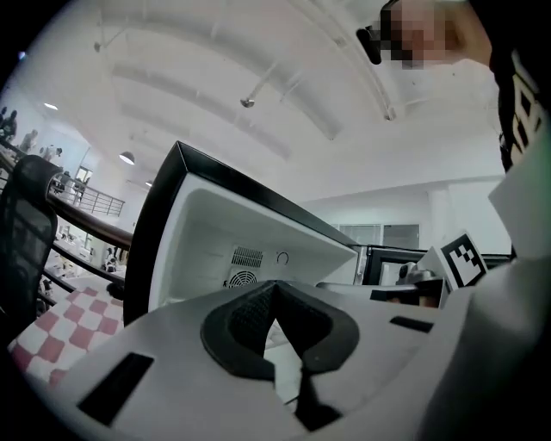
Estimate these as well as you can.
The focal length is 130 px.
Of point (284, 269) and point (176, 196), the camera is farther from point (284, 269).
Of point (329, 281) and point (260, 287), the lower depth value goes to point (260, 287).
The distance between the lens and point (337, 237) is 20 cm.
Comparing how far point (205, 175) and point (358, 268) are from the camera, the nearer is point (205, 175).
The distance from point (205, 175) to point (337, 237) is 20 cm.
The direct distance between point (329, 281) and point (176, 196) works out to 38 cm.
